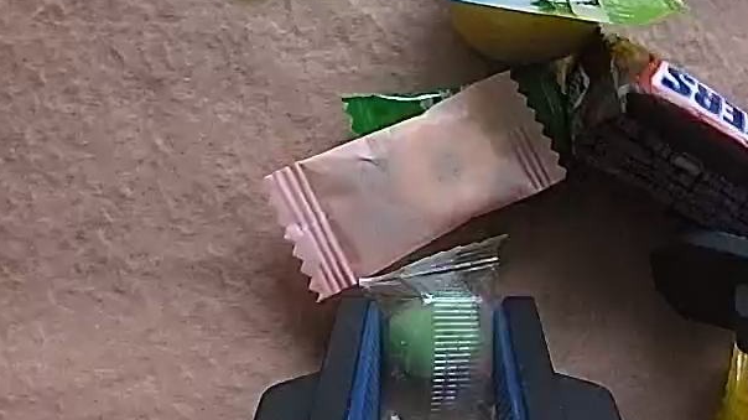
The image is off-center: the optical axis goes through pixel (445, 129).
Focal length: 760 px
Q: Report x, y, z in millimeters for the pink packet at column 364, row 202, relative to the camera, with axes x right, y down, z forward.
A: (-12, 13, 123)
